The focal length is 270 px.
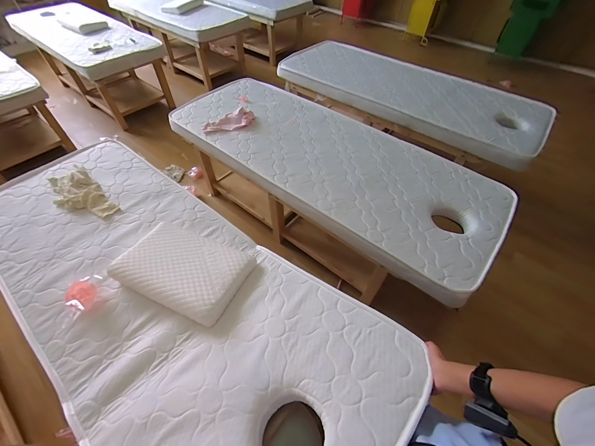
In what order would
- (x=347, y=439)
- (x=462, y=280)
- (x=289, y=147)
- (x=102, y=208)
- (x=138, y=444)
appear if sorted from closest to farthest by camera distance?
(x=347, y=439)
(x=138, y=444)
(x=462, y=280)
(x=102, y=208)
(x=289, y=147)

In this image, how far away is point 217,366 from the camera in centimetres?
71.4

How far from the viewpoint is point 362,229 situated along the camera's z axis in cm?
113.6

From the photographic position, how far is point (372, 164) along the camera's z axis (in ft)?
4.626

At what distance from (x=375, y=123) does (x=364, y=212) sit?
1097mm

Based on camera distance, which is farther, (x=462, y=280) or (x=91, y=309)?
(x=462, y=280)

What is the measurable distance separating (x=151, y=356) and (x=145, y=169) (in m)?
0.920

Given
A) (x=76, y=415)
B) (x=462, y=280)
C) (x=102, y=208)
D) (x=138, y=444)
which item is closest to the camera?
(x=138, y=444)

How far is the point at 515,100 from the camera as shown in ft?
6.905

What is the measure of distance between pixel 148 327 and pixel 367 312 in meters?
0.689

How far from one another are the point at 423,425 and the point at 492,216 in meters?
1.014

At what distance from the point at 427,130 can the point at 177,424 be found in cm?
200.4

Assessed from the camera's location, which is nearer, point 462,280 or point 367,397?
point 367,397

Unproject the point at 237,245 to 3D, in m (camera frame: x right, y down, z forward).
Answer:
(-0.236, 0.089, 1.058)

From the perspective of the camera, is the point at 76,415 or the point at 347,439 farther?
the point at 76,415

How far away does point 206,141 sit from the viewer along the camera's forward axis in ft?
4.902

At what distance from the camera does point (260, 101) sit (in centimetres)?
177.0

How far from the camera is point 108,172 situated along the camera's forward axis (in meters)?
1.324

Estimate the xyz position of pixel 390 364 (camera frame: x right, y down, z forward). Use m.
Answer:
(0.218, 0.331, 0.626)

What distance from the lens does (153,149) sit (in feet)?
8.291

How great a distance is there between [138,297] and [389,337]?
0.817 meters

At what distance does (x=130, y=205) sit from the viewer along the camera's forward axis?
1.179m

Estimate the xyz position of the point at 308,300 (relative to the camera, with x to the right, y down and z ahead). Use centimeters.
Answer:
(3.3, 23.6, 81.4)
